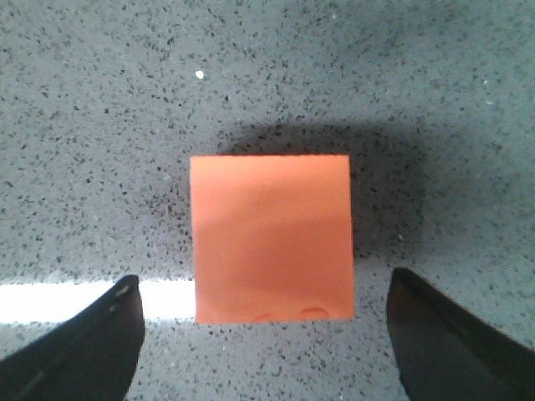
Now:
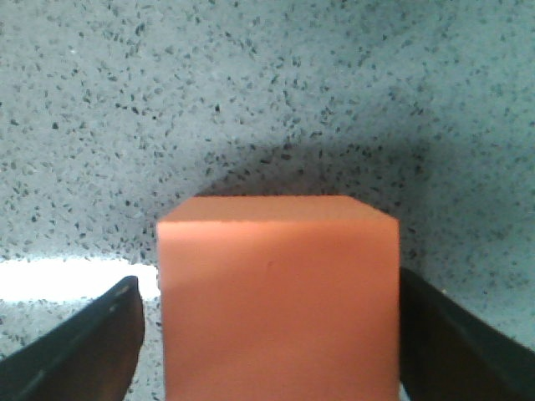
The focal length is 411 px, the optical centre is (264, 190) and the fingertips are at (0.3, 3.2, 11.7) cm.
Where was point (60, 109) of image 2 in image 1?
[111, 99]
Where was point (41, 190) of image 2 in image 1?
[94, 159]
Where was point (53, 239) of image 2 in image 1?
[102, 196]
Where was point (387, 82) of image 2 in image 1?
[352, 78]
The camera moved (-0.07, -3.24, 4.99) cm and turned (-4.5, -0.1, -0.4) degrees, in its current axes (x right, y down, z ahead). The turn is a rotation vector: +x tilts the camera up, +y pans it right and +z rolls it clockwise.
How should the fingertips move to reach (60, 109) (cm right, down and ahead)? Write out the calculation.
Same point in image 1: (111, 99)
Lens distortion: small
Without the rotation = (111, 99) rotated by (4.5, 0.1, 0.4) degrees = (109, 63)
Disparity in x = 109 - 60 = 49 px
Pixels from centre = 109 - 264 = -155 px
Depth = (focal length * move right - pixels from centre * move ahead) / disparity = (411 * (-0.07) - (-155) * 4.99) / 49 = (-28.77 - (-773.45)) / 49 = 744.68 / 49 = 15.2 cm
Right of the camera = (x - centre x) * depth / focal length = (60 - 264) * 15.2 / 411 = -7.5 cm
Down from the camera = (y - centre y) * depth / focal length = (109 - 190) * 15.2 / 411 = -3.0 cm
From the fingertips = (right, down, depth) - fingertips = (-7.5, -3.0, 15.2) - (0.3, 3.2, 11.7) = (-7.8, -6.2, 3.5) cm
Would the fingertips close on that exact spot? no
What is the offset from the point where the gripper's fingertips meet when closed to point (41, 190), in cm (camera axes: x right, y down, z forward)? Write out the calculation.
Same point in image 1: (94, 159)
Lens distortion: small
Without the rotation = (94, 159) rotated by (4.5, 0.1, 0.4) degrees = (94, 125)
Disparity in y = 125 - 190 = -65 px
Pixels from centre = 125 - 190 = -65 px
Depth = (focal length * move down - pixels from centre * move ahead) / disparity = (411 * (-3.24) - (-65) * 4.99) / (-65) = (-1331.64 - (-324.35)) / (-65) = -1007.29 / (-65) = 15.5 cm
Right of the camera = (x - centre x) * depth / focal length = (41 - 264) * 15.5 / 411 = -8.4 cm
Down from the camera = (y - centre y) * depth / focal length = (190 - 190) * 15.5 / 411 = 0.0 cm
From the fingertips = (right, down, depth) - fingertips = (-8.4, 0.0, 15.5) - (0.3, 3.2, 11.7) = (-8.7, -3.2, 3.8) cm
Would the fingertips close on that exact spot? no
